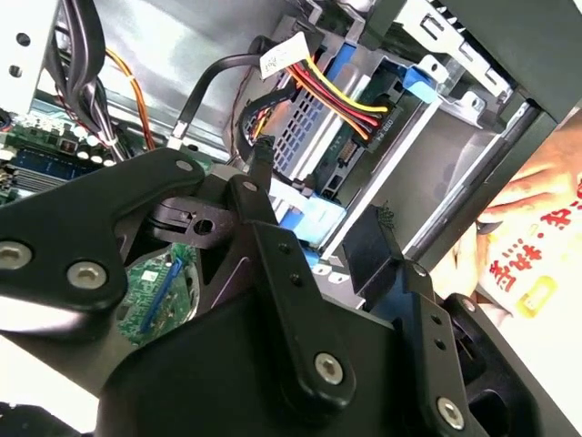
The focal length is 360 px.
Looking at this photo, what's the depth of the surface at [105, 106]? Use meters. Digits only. 0.192
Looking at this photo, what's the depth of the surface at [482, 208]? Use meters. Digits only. 0.206
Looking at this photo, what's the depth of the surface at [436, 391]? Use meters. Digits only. 0.071
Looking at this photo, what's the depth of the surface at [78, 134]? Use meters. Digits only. 0.251
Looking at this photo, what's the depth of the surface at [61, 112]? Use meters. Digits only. 0.246
